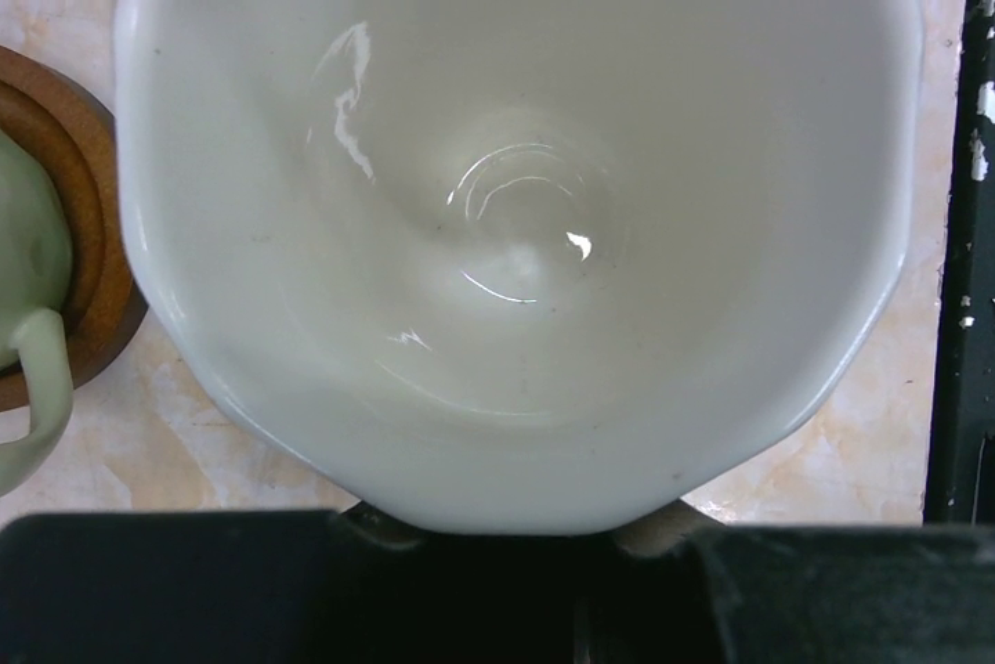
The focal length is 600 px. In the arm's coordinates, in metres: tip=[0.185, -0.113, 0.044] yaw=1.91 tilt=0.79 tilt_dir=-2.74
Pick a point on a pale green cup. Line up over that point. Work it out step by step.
Pale green cup: pixel (2, 249)
Spot straight below the gripper: (526, 409)
Offset right in the image ≈ -0.128 m
Offset up in the image ≈ 0.039 m
Image right, in the arm's axes = (cos(yaw), sin(yaw)) = (cos(1.91), sin(1.91)) = (-0.333, 0.943)
Image up, in the arm's axes = (-sin(yaw), cos(yaw)) = (-0.943, -0.333)
Move = offset right × image right + offset up × image up = -0.128 × (-0.333, 0.943) + 0.039 × (-0.943, -0.333) = (0.006, -0.134) m
Target = tip + move = (0.185, -0.113) + (0.006, -0.134) = (0.191, -0.247) m
Length of the move = √(0.006² + (-0.134)²) = 0.134 m
Lined up already (within 0.02 m)? 0.134 ≥ 0.02, so no
